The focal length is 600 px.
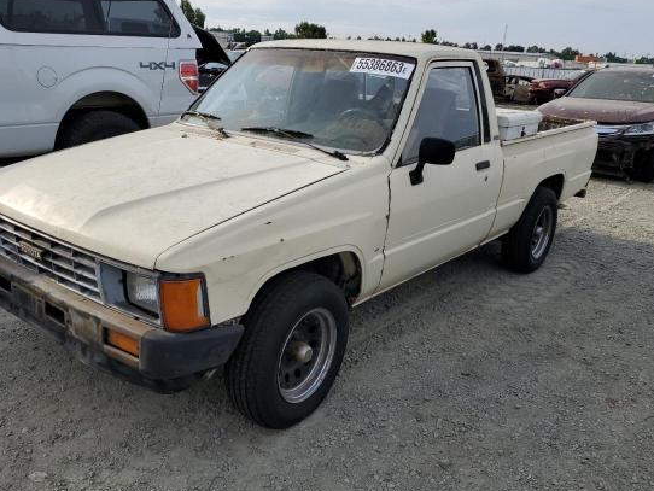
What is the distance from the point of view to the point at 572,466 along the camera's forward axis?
2863mm

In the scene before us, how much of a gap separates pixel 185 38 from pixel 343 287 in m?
4.69

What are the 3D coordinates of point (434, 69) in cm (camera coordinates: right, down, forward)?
(65, -106, 365)

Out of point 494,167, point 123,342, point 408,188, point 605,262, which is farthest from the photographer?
point 605,262

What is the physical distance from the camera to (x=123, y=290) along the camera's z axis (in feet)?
7.93

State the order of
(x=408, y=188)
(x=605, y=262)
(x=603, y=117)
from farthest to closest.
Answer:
(x=603, y=117), (x=605, y=262), (x=408, y=188)

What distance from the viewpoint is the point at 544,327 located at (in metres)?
4.27

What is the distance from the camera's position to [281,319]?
2622mm

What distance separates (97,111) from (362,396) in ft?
14.5

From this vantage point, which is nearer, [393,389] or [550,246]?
[393,389]

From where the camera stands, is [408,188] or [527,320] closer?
[408,188]

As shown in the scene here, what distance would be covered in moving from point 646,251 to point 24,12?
20.9 ft

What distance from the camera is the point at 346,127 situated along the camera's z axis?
3.36 meters

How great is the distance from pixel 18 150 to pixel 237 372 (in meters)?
4.15

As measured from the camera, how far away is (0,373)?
3.20 m

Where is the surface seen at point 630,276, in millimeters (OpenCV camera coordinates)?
(2615, 271, 5317)

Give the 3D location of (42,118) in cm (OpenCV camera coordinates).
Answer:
(-269, -120, 563)

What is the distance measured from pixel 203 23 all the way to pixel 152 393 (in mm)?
39873

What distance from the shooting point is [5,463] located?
2.57 metres

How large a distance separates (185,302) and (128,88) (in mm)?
4596

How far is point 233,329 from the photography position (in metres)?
2.41

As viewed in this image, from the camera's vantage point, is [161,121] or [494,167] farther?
[161,121]

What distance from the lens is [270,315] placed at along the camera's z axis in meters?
2.60
